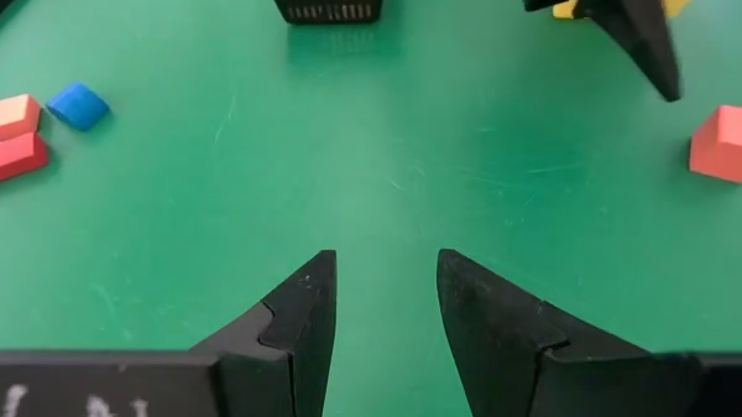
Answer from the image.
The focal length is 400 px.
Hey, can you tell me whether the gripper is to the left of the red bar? No.
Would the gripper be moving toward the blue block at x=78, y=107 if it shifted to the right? No.
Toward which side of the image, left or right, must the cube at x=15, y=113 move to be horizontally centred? right
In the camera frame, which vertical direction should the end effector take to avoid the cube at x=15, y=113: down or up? down
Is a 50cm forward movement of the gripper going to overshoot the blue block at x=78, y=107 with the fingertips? Yes.
